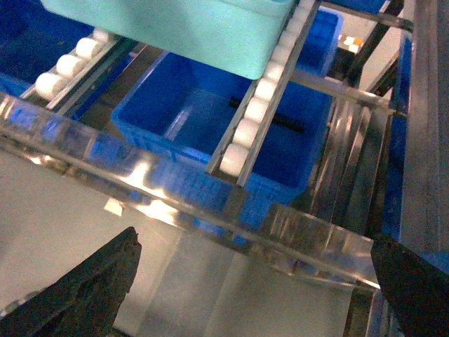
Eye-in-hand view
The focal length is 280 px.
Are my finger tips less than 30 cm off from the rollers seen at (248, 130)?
Yes.

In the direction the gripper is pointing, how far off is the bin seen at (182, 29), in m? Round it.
About 0.28 m.

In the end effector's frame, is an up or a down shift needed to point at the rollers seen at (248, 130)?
Down.

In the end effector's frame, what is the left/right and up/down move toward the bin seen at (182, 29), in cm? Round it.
Left 7 cm / up 5 cm.

